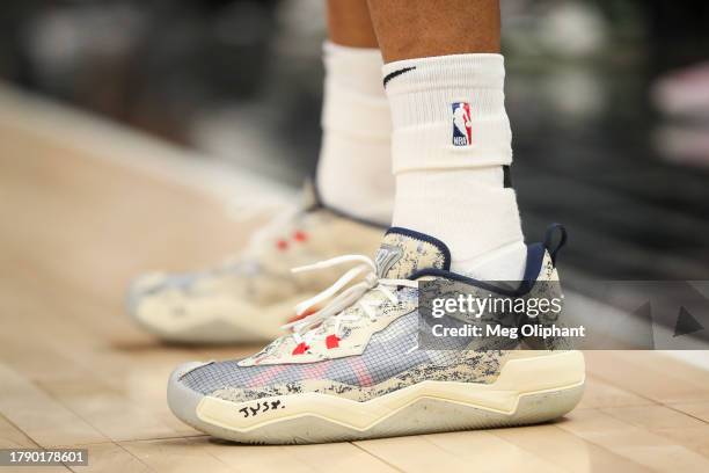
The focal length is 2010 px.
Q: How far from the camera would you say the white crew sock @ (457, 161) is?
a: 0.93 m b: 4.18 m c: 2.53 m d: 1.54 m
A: d
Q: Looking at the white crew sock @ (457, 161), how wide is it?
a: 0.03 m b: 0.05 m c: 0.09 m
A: c
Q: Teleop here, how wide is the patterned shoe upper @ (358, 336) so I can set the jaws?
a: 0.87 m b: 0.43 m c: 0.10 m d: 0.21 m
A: c
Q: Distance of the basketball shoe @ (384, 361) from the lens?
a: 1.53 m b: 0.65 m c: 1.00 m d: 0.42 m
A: a
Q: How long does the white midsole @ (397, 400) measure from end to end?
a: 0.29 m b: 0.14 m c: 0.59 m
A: a
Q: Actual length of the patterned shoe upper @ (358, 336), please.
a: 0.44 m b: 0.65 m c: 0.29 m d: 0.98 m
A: c
